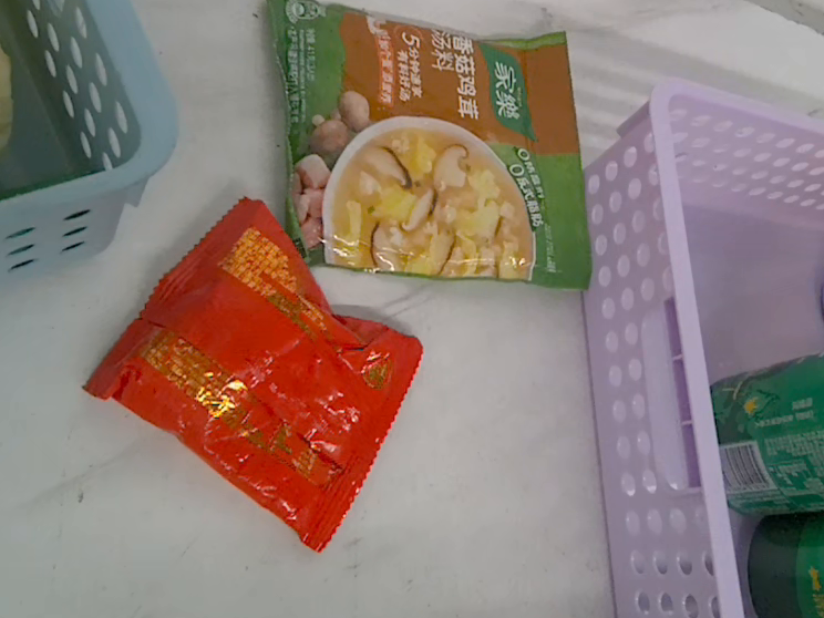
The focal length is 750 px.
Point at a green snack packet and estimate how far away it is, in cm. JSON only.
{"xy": [433, 120], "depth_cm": 34.0}
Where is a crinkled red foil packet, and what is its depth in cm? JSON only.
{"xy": [264, 378], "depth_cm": 26.1}
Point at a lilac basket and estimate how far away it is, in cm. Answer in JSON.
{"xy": [735, 198], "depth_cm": 42.9}
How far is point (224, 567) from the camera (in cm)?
25.9
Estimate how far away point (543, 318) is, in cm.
35.7
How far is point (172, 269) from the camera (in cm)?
27.0
